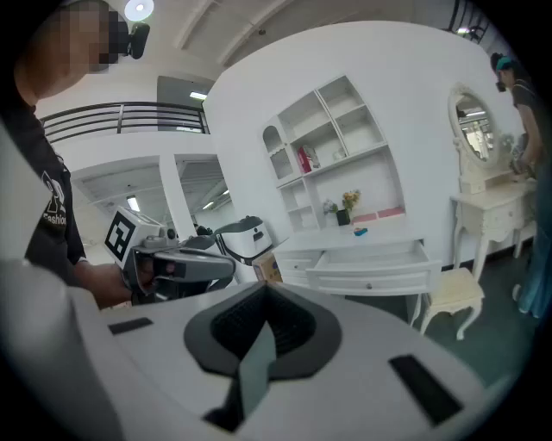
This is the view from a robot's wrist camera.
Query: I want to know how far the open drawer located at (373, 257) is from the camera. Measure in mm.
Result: approximately 640 mm
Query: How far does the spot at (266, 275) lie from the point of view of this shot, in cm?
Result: approximately 108.2 cm
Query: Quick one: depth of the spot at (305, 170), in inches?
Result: approximately 44.2 in
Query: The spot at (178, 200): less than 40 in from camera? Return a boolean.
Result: false
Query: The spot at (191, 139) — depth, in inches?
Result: approximately 70.3 in
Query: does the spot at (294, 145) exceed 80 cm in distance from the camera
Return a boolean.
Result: true
